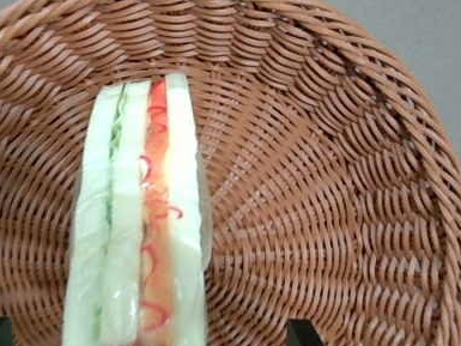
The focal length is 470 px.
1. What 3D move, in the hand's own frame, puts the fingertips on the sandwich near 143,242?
It's 0.4 cm to the left, 2.7 cm up and 1.2 cm forward.
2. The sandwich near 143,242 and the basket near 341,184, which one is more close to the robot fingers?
It's the sandwich that's closer.
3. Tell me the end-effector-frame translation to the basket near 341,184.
The hand-frame displacement from the fingertips to the basket near 341,184 is 10.0 cm to the right, 3.1 cm up and 10.4 cm forward.
